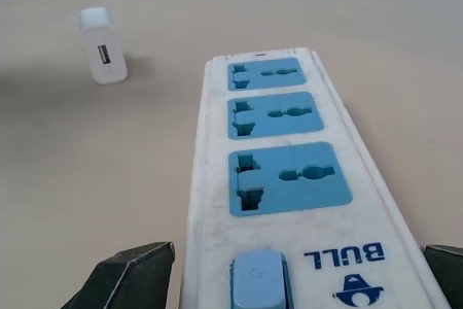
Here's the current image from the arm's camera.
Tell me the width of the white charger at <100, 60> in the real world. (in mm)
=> 19 mm
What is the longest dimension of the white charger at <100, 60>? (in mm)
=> 45 mm
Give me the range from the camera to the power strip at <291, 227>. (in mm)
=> 96 mm
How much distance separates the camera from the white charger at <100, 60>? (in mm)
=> 239 mm
